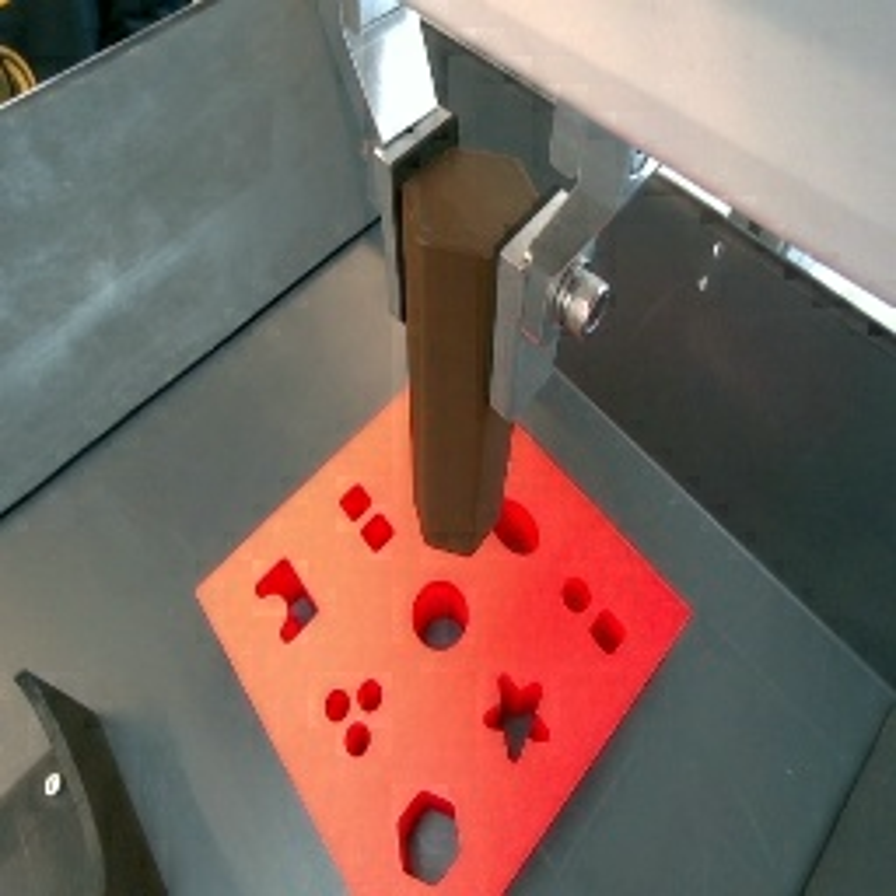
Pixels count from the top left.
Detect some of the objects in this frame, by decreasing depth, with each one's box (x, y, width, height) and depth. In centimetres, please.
- black curved plastic part: [0, 672, 168, 224]; 34.9 cm
- red board with holes: [200, 396, 490, 500]; 32.1 cm

